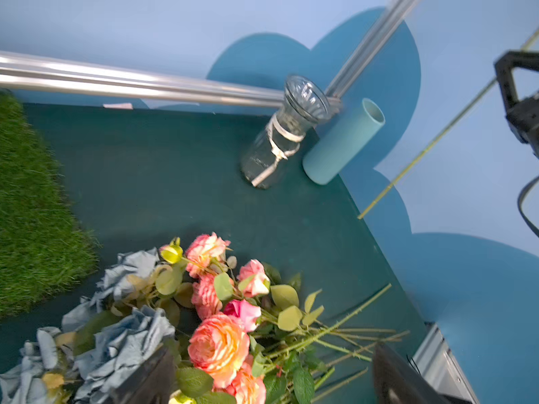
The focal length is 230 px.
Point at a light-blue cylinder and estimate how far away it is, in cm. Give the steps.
Location: (342, 143)
Opposite edges: (330, 129), (356, 154)
Span in pixels = √((356 - 330)² + (154 - 129)²) = 36 px
Physical span ≈ 8.5 cm
Distance = focal length × physical span / span in pixels = 230 × 8.5 / 36 = 54.3 cm
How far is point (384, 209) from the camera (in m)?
0.685
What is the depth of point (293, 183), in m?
0.585
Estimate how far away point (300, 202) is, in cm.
57.2
